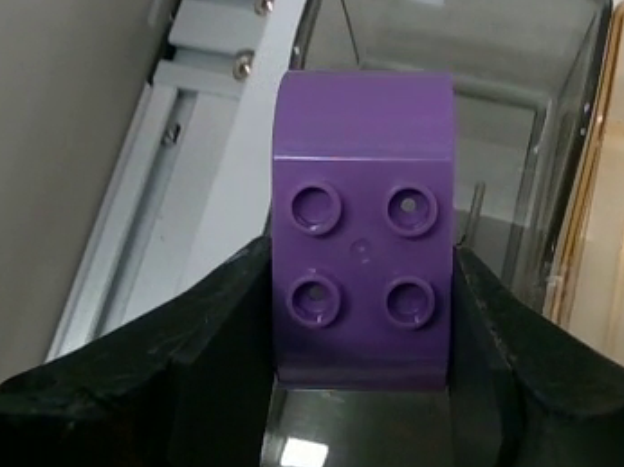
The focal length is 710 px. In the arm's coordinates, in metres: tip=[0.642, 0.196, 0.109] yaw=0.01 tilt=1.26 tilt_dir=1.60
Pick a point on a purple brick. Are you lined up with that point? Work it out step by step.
Purple brick: pixel (365, 139)
Where the gripper would land, going straight down: (359, 262)
Gap right in the image ~ 0.004 m
Gap up in the image ~ 0.013 m
Image right, in the arm's axes = (cos(yaw), sin(yaw)) = (cos(0.01), sin(0.01)) = (1.000, 0.010)
Image up, in the arm's axes = (-sin(yaw), cos(yaw)) = (-0.010, 1.000)
Move = gap right * image right + gap up * image up = 0.004 * (1.000, 0.010) + 0.013 * (-0.010, 1.000) = (0.004, 0.013) m
Goal = tip + move = (0.642, 0.196) + (0.004, 0.013) = (0.646, 0.209) m
Length of the move = sqrt(0.004**2 + 0.013**2) = 0.014 m
Lined up (within 0.02 m)? 0.014 < 0.02, so yes
